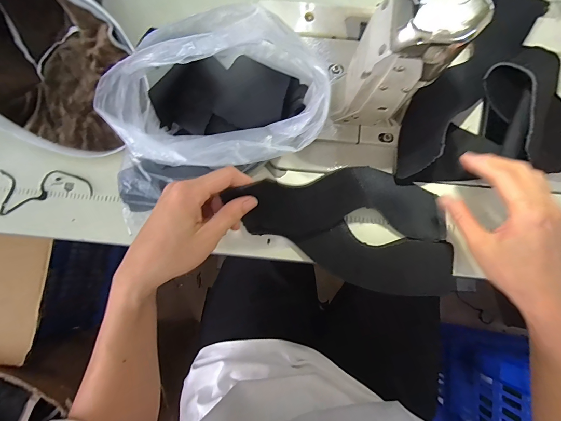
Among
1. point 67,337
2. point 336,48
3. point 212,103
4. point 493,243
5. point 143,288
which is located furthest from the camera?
point 67,337

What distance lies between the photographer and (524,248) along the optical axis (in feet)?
0.885

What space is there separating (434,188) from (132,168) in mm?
362

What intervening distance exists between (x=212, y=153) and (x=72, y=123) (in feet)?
0.646

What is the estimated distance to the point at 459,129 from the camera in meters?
0.380

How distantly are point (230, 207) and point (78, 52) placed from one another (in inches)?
10.49

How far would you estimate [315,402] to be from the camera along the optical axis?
0.406m

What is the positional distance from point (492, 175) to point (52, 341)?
688mm

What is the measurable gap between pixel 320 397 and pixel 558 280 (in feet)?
1.005

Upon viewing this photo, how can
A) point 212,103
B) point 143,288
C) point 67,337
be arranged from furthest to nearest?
point 67,337 > point 212,103 > point 143,288

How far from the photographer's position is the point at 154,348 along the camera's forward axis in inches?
12.56

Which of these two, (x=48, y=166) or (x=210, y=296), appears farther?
(x=210, y=296)

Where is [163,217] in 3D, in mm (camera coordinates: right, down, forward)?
(-101, 6, 259)

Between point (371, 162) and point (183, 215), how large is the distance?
241 millimetres

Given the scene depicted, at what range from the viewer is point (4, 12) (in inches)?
13.96

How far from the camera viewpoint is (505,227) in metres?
0.279

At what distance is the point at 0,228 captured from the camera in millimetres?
360

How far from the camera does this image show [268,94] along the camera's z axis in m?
0.347

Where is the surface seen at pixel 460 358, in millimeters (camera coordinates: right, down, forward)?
(381, 314, 650)

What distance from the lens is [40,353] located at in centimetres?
49.2

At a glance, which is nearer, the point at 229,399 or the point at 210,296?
the point at 229,399

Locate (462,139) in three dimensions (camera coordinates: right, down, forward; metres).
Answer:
(0.225, -0.088, 0.377)

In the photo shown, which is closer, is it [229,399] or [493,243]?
[493,243]
